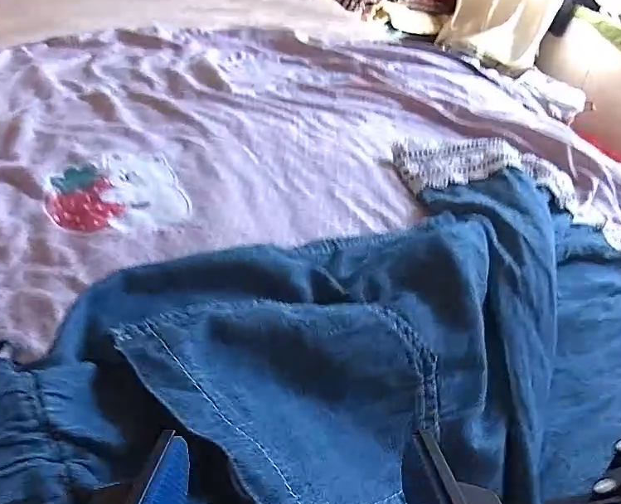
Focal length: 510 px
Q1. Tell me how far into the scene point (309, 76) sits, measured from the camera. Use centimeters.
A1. approx. 61.9 centimeters

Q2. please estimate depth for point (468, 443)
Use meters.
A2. approx. 0.190 meters

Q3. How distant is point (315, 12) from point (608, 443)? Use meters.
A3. approx. 1.095 meters

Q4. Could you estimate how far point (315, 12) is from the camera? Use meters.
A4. approx. 1.089 meters

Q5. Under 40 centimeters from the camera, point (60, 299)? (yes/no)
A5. yes

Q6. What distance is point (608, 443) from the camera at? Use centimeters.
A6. approx. 21.7 centimeters

